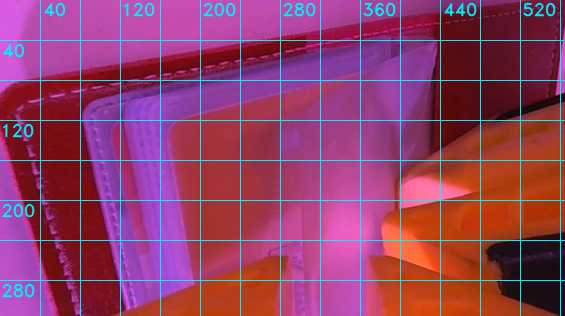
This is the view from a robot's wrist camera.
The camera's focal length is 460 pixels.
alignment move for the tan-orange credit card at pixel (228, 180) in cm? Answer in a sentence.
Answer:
Centering the claw on the tan-orange credit card at pixel (228, 180) means moving it 2.0 centimetres left and 2.1 centimetres up.
